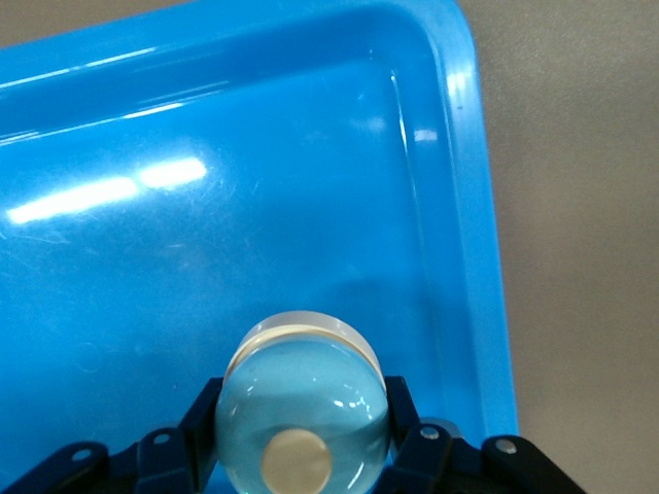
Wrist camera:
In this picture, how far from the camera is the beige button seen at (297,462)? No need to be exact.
Estimated at 11 cm.
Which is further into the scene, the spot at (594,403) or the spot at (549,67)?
The farther one is the spot at (594,403).
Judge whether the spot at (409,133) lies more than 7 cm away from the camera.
Yes
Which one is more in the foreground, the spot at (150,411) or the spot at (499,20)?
The spot at (499,20) is closer to the camera.
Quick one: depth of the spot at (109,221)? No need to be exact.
Around 18 cm.
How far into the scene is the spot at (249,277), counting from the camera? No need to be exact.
Roughly 18 cm.
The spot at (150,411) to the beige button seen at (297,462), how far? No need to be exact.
Roughly 13 cm.
